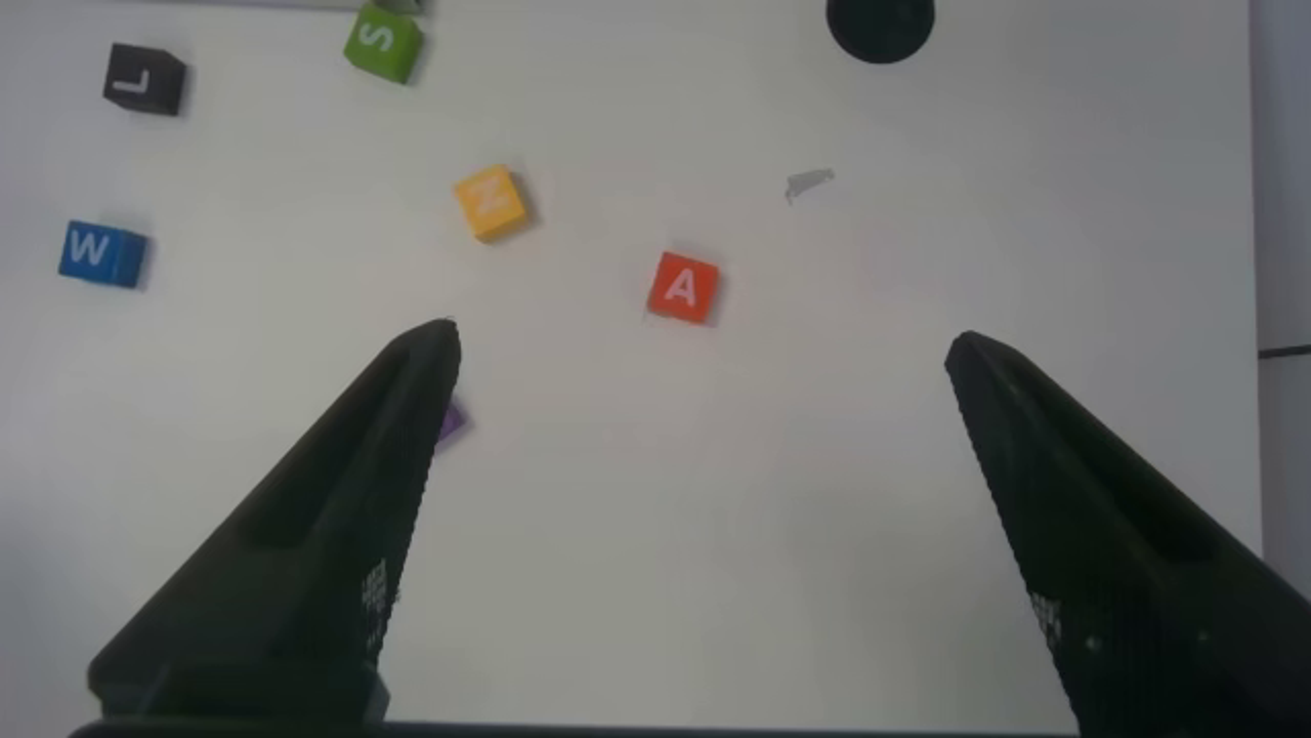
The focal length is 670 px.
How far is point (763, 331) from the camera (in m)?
0.351
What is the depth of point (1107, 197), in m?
0.354
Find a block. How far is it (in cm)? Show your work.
Location: (148, 72)
Edge pixels: (139, 111), (150, 49)
Size in the image = √((150 − 139)² + (111 − 49)²) = 63 px
Physical size ≈ 3.2 cm
Depth = focal length × physical size / size in the image = 670 × 3.2 / 63 = 34.0 cm
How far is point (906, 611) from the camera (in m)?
0.343
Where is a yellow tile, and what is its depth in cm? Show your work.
Location: (488, 197)
Edge pixels: (477, 173), (505, 234)
Size in the image = √((505 − 477)² + (234 − 173)²) = 67 px
Physical size ≈ 3.4 cm
Depth = focal length × physical size / size in the image = 670 × 3.4 / 67 = 34.0 cm
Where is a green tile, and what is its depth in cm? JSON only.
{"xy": [384, 42], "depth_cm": 34.0}
